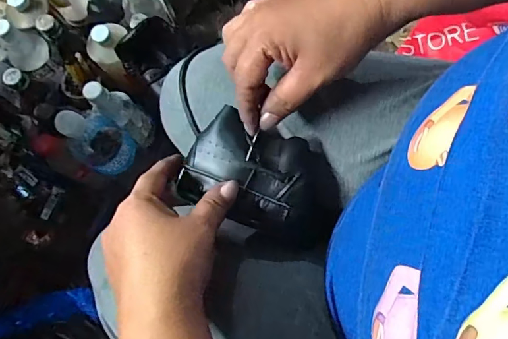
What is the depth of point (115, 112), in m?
0.71
